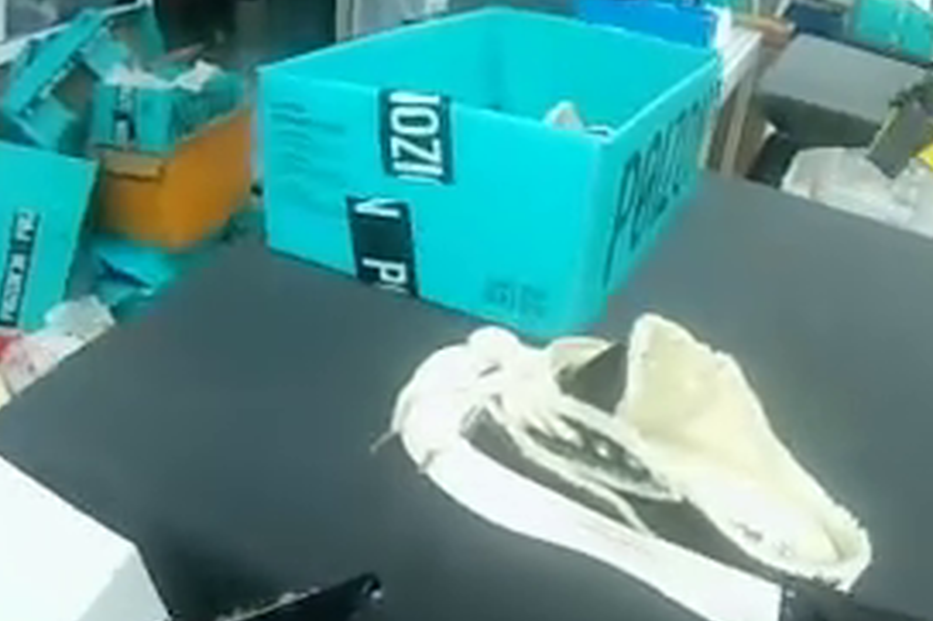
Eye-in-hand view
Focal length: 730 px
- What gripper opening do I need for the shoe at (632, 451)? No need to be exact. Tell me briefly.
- The shoe at (632, 451) is approximately 12 centimeters in width.
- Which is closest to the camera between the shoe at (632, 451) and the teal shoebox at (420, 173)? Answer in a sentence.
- When the shoe at (632, 451) and the teal shoebox at (420, 173) are compared by distance to the camera, the closer is the shoe.
